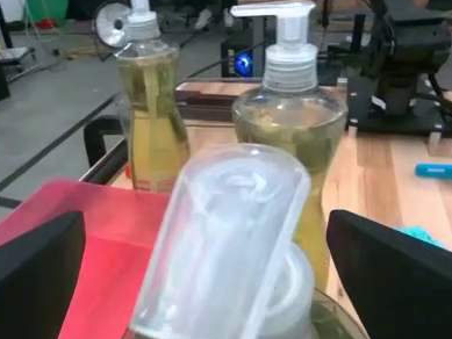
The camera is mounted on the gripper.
Is it a move to the right to line the TCP up with the bottle seen at (x=146, y=57)?
no
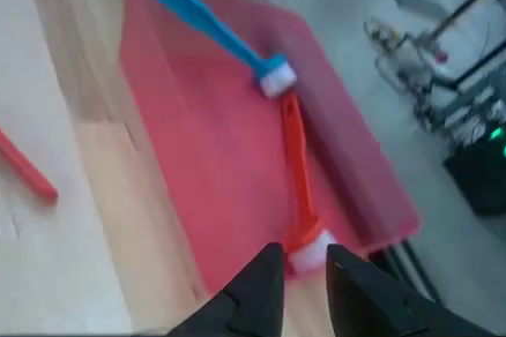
Is it a move to the right to line the TCP up with the red brush seen at (x=34, y=179)?
no
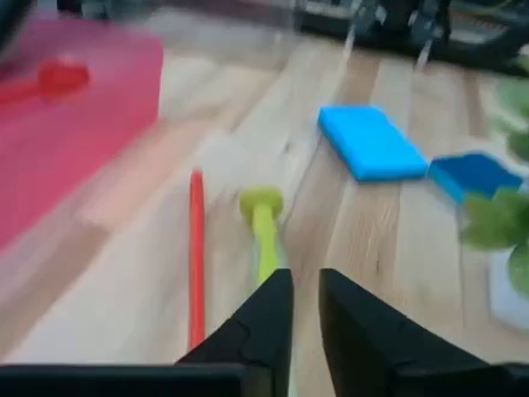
Is it a move to the right to line the TCP up with the red brush seen at (x=198, y=192)?
no
